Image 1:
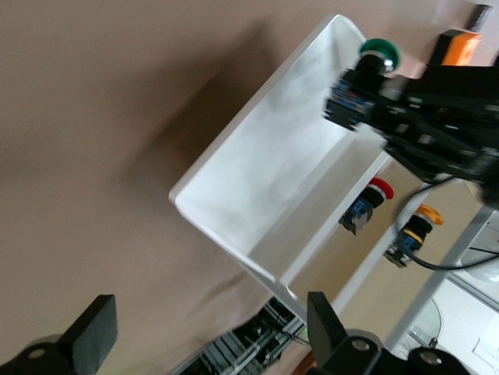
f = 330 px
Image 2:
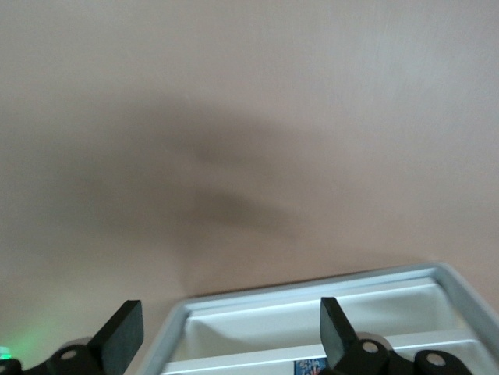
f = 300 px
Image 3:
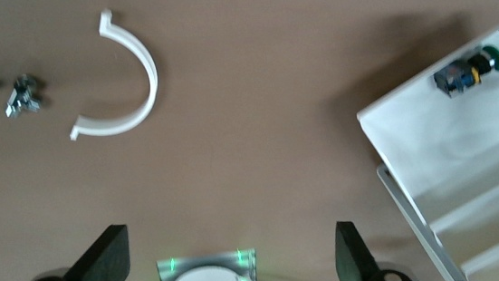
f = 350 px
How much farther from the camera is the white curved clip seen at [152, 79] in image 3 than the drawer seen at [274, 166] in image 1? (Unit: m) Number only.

0.077

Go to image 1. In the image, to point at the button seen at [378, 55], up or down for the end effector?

up

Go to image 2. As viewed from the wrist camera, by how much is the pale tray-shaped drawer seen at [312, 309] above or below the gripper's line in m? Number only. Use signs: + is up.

-0.063

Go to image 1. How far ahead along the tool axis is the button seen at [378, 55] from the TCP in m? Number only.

0.161

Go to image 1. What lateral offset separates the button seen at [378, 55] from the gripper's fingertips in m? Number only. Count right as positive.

0.149

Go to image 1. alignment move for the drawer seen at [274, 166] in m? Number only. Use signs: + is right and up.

[0.060, 0.055]

